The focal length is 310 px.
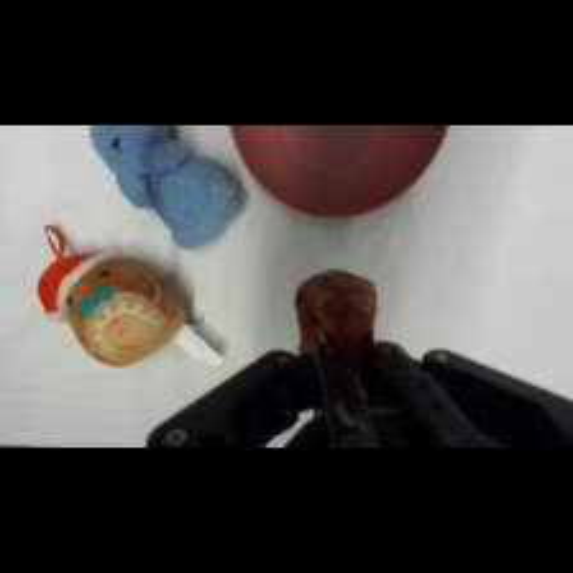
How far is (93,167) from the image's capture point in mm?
310

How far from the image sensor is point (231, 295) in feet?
1.137

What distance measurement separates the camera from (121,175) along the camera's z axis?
25.3cm

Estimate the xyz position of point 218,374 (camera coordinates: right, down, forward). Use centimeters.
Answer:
(-8.3, 10.3, 37.5)

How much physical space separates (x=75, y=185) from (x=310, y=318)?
1.002 ft

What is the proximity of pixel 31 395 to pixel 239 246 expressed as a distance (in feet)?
1.058

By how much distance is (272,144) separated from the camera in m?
0.292

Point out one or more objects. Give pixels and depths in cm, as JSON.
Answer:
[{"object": "pink bowl", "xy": [336, 164], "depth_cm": 30.6}, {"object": "red ball", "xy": [336, 300], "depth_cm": 14.3}, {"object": "red cap", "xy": [62, 280], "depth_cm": 28.3}]

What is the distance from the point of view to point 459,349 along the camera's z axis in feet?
1.202

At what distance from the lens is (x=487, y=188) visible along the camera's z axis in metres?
0.316

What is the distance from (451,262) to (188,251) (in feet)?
0.938

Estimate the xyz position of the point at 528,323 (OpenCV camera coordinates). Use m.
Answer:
(0.278, 0.039, 0.358)

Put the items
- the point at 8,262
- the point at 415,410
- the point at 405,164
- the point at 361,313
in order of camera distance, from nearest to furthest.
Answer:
1. the point at 415,410
2. the point at 361,313
3. the point at 405,164
4. the point at 8,262

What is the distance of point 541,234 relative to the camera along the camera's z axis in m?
0.329

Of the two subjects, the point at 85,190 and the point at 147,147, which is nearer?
the point at 147,147

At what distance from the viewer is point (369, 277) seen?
34.1 cm

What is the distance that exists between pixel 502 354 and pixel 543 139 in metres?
0.234

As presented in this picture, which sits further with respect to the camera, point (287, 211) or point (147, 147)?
point (287, 211)
